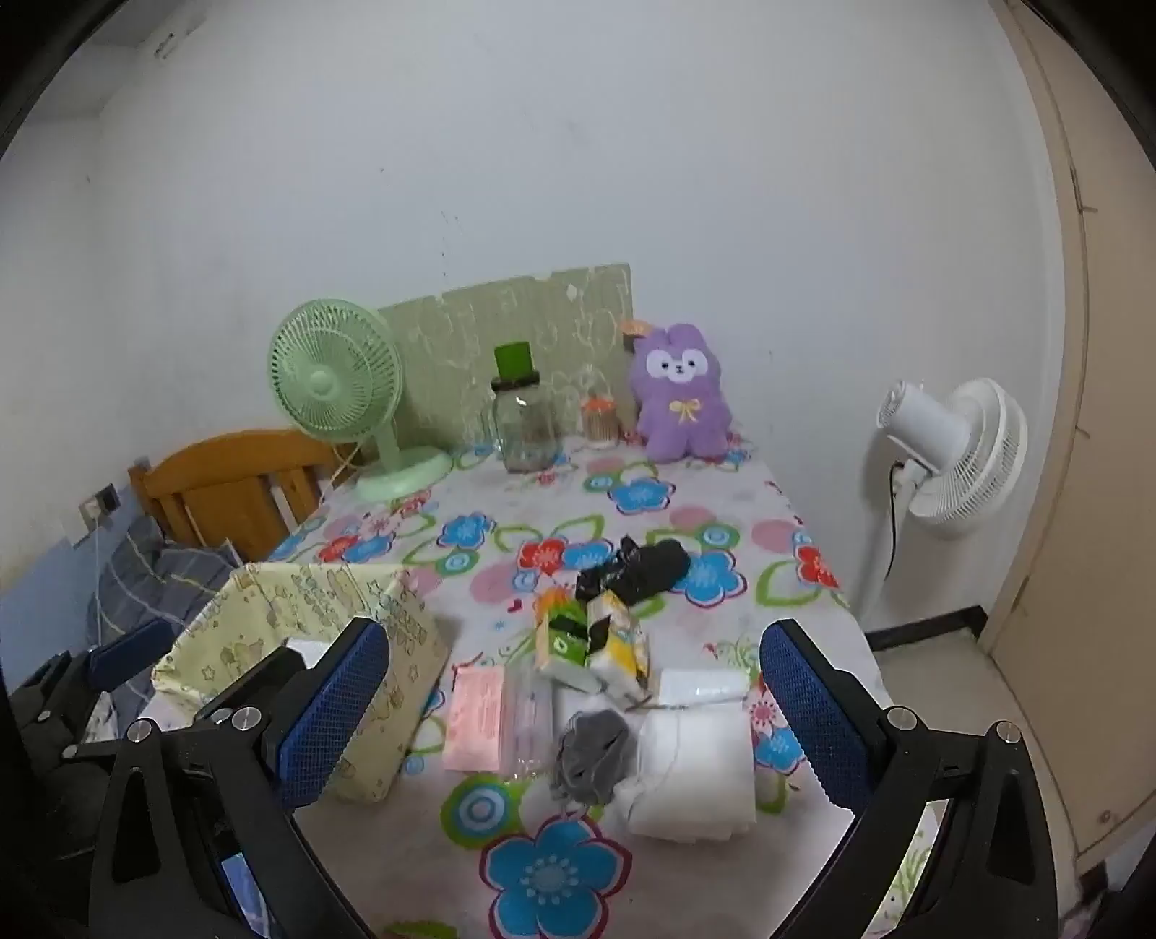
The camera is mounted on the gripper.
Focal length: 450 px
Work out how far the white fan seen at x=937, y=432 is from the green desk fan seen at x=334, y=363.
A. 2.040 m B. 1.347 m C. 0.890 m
C
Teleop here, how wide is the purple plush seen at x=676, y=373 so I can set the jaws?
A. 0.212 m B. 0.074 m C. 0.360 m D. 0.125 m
D
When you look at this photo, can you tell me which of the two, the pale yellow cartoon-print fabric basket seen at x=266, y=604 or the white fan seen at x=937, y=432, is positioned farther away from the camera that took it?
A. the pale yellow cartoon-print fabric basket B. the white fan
B
